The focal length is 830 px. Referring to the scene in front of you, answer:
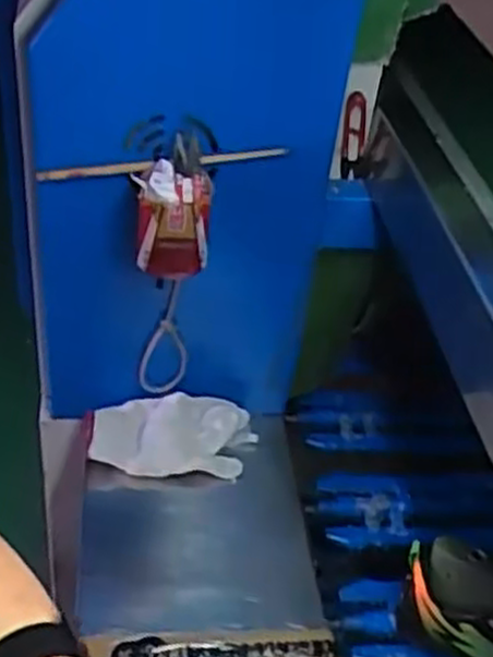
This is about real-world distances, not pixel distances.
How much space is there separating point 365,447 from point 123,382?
0.305 metres

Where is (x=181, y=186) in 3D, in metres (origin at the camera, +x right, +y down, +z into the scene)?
(-0.058, -0.127, 0.744)

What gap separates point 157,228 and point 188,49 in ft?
1.763

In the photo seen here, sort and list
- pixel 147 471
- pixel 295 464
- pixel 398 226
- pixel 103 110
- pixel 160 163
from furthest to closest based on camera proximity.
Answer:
pixel 103 110
pixel 295 464
pixel 147 471
pixel 398 226
pixel 160 163

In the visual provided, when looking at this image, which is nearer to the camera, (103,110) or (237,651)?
(237,651)

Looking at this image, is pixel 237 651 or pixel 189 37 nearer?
pixel 237 651

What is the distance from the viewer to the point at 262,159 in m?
0.771

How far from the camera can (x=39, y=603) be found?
39.9cm

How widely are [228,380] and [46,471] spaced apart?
0.263m

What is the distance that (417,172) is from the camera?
805 mm

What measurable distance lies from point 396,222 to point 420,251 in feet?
0.136

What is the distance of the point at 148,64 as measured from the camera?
130.4cm

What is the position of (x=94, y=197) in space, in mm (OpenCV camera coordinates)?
(-147, -127, 797)

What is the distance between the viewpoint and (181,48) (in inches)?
46.80

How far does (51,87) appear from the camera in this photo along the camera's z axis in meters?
1.564

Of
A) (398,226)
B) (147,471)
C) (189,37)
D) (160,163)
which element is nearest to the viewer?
(160,163)

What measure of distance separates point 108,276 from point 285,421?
1.009 feet

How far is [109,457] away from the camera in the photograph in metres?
0.904

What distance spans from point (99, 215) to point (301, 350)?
0.289 meters

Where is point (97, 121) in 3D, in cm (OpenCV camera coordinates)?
(-27.6, -38.4, 152.9)

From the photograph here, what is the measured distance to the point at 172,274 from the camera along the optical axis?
0.775 m

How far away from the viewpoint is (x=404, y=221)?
0.819 m

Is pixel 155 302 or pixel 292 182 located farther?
pixel 155 302
